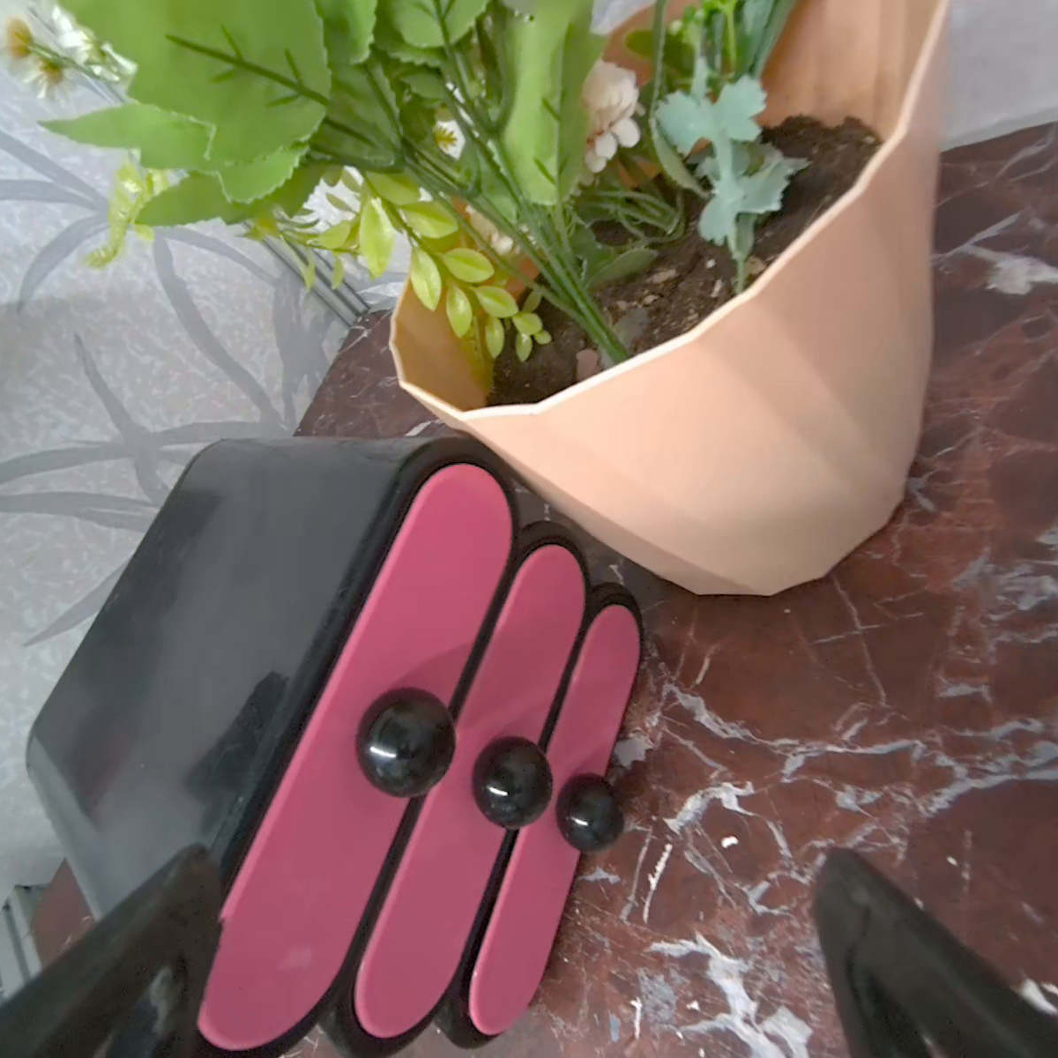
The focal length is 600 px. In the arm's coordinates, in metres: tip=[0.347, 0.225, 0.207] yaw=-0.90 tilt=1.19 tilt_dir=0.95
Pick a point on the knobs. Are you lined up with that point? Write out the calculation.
Knobs: at (407, 742)
Where the gripper would land if it went straight down: (811, 952)
Error right in the picture: about -0.068 m
Error up in the picture: about 0.043 m
Picture right, in the arm's axes = (cos(yaw), sin(yaw)) = (cos(-0.90), sin(-0.90)) = (0.622, -0.783)
Picture up, in the arm's axes = (-sin(yaw), cos(yaw)) = (0.783, 0.622)
Move = error right * picture right + error up * picture up = -0.068 * (0.622, -0.783) + 0.043 * (0.783, 0.622) = (-0.009, 0.080) m
Goal = tip + move = (0.347, 0.225) + (-0.009, 0.080) = (0.338, 0.305) m
Distance to move = sqrt((-0.009)^2 + 0.080^2) = 0.081 m
Lined up (within 0.02 m)? 0.081 >= 0.02, so no
